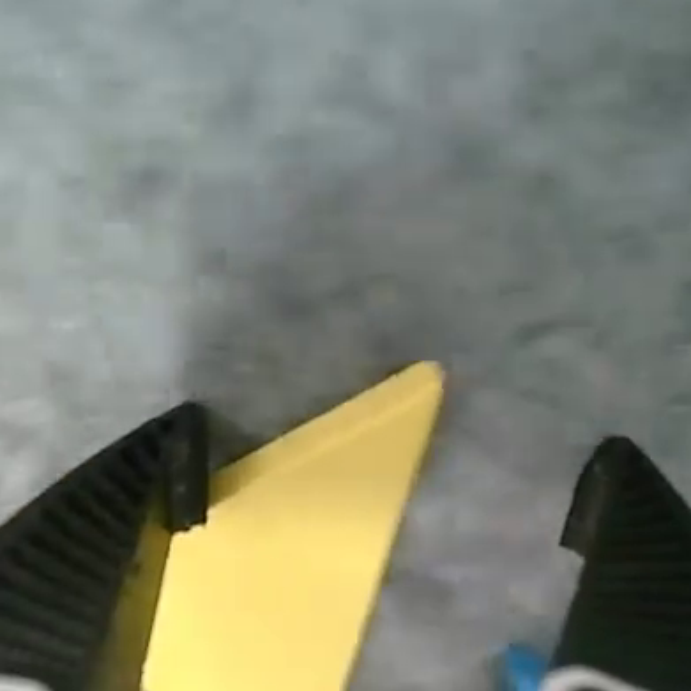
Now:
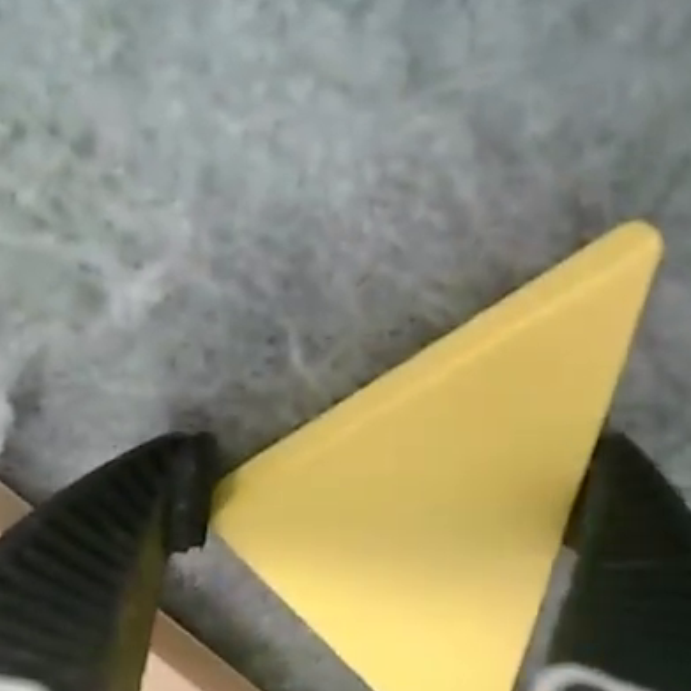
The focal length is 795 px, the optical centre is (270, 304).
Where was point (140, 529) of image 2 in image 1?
on the gripper
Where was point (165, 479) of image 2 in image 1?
on the gripper
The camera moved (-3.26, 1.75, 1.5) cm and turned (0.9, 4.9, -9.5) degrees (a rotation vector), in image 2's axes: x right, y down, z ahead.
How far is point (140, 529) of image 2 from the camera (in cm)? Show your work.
Same point in image 1: it moves with the camera, so can't triangulate
Depth by eye ≈ 9.9 cm
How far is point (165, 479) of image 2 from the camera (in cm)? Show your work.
Same point in image 1: it moves with the camera, so can't triangulate
Depth by eye ≈ 10.8 cm
